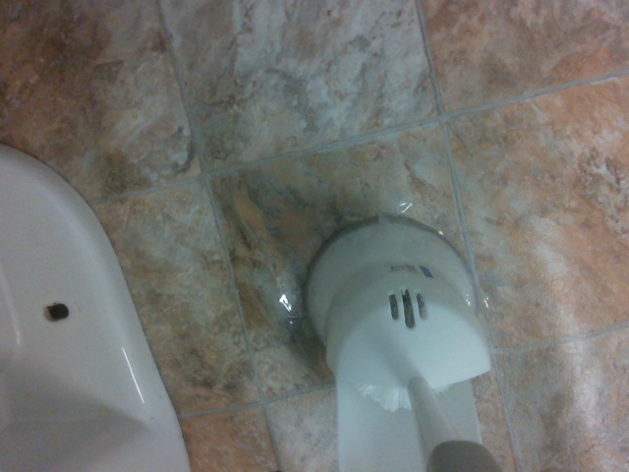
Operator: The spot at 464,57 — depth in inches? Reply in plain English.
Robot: The depth of the spot at 464,57 is 18.5 inches.
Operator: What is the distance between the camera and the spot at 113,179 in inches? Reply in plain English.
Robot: In this image, the depth of the spot at 113,179 is roughly 19.6 inches.
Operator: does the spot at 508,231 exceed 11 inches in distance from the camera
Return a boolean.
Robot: True
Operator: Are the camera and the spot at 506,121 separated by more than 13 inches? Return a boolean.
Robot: True
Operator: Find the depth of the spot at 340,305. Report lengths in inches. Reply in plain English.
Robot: The spot at 340,305 lies at roughly 14.9 inches from the camera.
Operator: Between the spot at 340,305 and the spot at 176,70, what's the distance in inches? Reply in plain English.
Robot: As the crow flies, the spot at 340,305 to the spot at 176,70 is 9.5 inches.
